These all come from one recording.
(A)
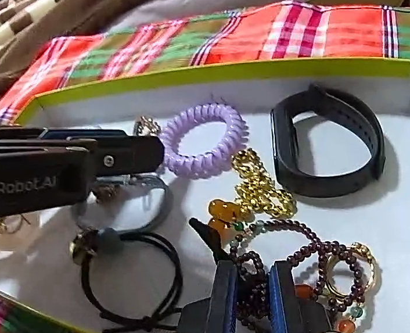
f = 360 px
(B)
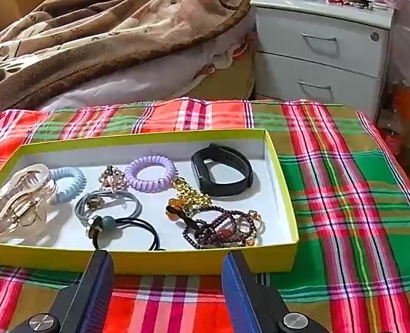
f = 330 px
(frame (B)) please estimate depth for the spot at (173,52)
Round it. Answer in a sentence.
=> The distance between the lens and the spot at (173,52) is 28 inches.
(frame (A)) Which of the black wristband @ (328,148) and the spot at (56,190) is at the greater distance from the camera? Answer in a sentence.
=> Given the black wristband @ (328,148) and the spot at (56,190), the farther one from the lens is the black wristband @ (328,148).
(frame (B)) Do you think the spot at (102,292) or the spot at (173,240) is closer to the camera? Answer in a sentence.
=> Comparing the spot at (102,292) and the spot at (173,240), the smaller distance from the camera belongs to the spot at (102,292).
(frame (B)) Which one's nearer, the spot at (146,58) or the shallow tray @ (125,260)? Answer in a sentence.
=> Between the shallow tray @ (125,260) and the spot at (146,58), the nearer to the camera turns out to be the shallow tray @ (125,260).
